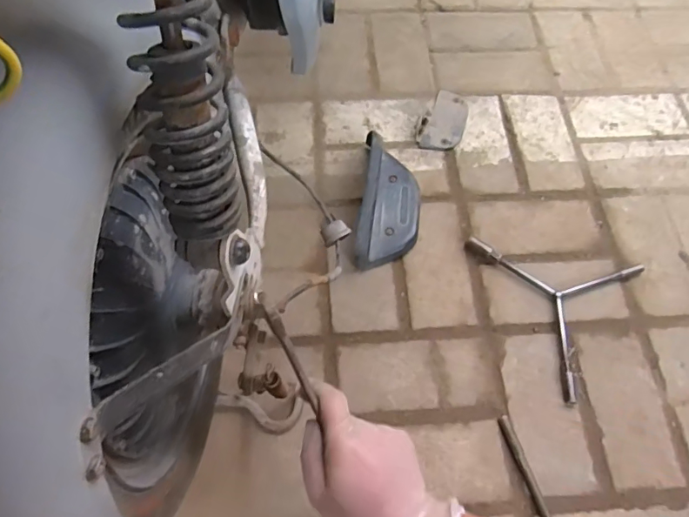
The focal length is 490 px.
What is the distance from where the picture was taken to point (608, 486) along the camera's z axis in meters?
0.544

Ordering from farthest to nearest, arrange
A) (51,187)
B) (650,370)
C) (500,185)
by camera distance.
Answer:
(500,185), (650,370), (51,187)

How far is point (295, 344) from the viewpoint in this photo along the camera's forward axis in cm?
59.6

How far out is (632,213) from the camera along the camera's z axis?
2.278ft

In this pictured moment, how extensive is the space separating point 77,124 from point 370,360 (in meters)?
0.449

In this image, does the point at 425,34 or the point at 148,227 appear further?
the point at 425,34

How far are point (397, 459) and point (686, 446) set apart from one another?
410 mm

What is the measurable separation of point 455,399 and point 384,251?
0.660ft

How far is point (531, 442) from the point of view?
1.833ft

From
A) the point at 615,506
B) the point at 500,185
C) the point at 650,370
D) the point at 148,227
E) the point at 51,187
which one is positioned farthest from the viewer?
the point at 500,185

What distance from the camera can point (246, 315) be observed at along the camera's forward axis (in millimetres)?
384

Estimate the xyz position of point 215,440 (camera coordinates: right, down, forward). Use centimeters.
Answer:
(-14.2, 20.1, 54.4)

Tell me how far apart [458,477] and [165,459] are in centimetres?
31.3

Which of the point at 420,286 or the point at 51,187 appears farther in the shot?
the point at 420,286

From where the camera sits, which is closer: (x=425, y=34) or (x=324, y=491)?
(x=324, y=491)

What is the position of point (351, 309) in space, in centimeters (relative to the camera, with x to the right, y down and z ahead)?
(0.8, 6.5, 62.8)

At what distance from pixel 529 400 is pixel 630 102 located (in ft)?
1.718

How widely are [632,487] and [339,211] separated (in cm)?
47.6

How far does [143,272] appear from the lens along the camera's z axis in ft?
1.045

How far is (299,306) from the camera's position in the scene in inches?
24.10

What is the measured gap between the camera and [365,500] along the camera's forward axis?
34.3 centimetres

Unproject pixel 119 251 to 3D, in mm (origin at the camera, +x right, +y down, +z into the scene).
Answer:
(-136, -4, 299)

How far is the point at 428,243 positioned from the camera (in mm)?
667
